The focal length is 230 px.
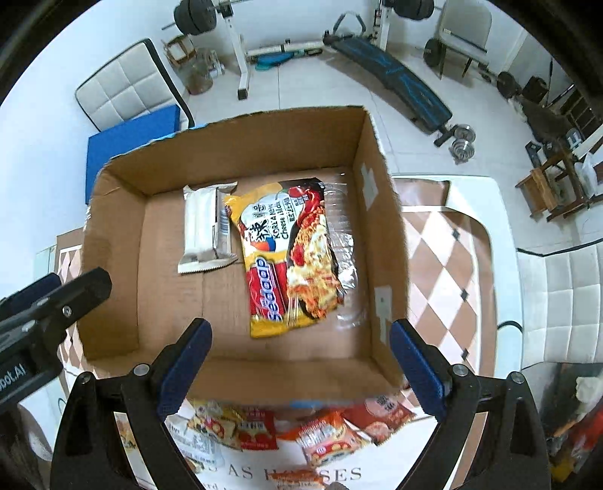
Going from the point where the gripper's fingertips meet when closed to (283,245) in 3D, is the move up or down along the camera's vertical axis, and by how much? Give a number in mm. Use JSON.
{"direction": "up", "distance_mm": 47}

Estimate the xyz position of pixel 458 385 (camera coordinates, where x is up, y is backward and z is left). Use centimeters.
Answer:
(-4.4, -5.6, -5.4)

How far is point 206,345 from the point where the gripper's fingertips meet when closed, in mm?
56

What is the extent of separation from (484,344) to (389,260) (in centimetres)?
25.2

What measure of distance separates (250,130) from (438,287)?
0.320m

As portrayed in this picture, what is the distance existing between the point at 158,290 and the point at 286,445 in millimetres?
307

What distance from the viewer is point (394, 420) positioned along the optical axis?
24.1cm

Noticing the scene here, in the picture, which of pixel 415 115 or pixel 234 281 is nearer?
pixel 234 281

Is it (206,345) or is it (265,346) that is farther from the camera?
(265,346)

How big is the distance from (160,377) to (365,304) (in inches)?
10.27

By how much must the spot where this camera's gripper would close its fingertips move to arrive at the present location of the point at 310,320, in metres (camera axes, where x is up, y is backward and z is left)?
(-0.038, -0.127, -0.011)

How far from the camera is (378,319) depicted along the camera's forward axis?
0.244 meters

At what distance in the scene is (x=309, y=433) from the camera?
232mm

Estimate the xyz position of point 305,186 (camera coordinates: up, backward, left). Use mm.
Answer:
(88, -288, -8)

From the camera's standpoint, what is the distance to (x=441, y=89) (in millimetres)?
1313

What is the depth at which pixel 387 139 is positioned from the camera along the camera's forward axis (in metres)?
1.249

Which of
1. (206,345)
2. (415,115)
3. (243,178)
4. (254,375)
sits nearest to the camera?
(206,345)

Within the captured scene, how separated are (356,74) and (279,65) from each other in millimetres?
649

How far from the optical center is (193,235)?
0.935 feet

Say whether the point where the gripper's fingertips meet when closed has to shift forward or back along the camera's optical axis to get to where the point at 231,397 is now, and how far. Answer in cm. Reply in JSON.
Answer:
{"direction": "forward", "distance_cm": 4.0}

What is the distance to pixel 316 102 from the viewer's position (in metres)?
1.344

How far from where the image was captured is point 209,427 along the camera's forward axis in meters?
0.239

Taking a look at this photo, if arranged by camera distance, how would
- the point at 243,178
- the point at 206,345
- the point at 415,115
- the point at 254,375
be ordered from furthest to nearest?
the point at 415,115
the point at 243,178
the point at 254,375
the point at 206,345

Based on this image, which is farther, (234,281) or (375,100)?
(375,100)

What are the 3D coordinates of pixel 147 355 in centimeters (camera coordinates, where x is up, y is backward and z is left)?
(-15.1, -27.1, 23.0)

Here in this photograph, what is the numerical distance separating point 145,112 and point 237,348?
3.401 ft

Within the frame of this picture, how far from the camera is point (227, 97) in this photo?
56.15 inches
